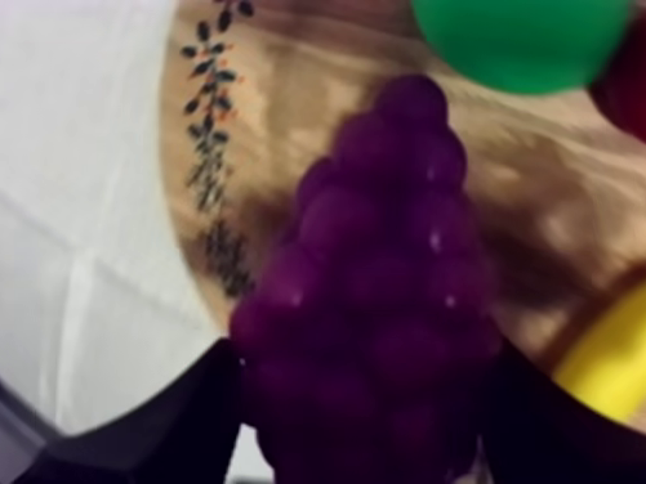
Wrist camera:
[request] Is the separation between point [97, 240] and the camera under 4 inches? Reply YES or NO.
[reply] NO
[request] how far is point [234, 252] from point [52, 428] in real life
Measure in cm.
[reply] Best guess: 22.8 centimetres.
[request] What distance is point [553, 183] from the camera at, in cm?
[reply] Estimated at 16.4 centimetres.
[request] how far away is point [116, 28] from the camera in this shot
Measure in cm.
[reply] 20.7 centimetres, roughly.
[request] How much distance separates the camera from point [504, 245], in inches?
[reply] About 6.9 inches from the camera.
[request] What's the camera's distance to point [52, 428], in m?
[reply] Its depth is about 0.304 metres.
